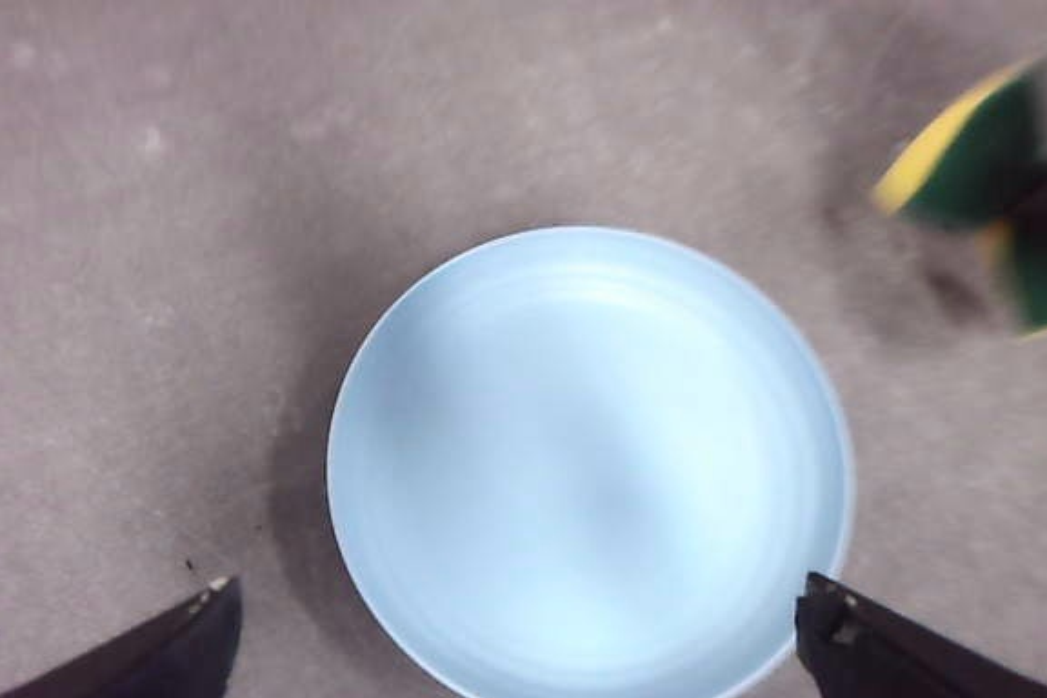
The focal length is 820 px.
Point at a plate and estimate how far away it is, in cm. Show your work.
Position in the image: (591, 458)
Opposite edges: (328, 478), (851, 478)
Span in pixels = 851 − 328 = 523 px
Real span ≈ 20.2 cm
Depth = focal length × real span ÷ span in pixels = 820 × 20.2 ÷ 523 = 31.7 cm
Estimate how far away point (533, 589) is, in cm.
32.1
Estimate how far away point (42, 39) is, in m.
0.401
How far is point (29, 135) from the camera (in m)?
0.382
